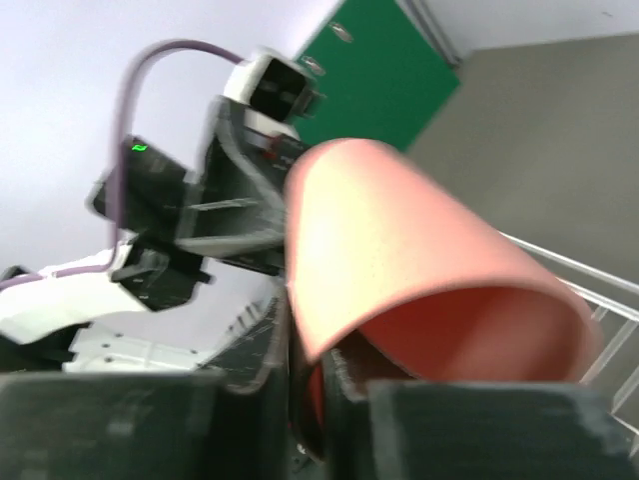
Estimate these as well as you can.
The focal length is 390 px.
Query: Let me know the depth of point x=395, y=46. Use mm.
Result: Approximately 743 millimetres
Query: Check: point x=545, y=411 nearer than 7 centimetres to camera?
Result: Yes
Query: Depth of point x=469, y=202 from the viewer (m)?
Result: Approximately 0.617 metres
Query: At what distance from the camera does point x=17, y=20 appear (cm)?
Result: Approximately 59.4 centimetres
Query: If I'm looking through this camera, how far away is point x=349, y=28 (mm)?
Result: Approximately 708 millimetres
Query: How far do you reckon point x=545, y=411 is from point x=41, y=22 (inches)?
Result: Approximately 32.0 inches
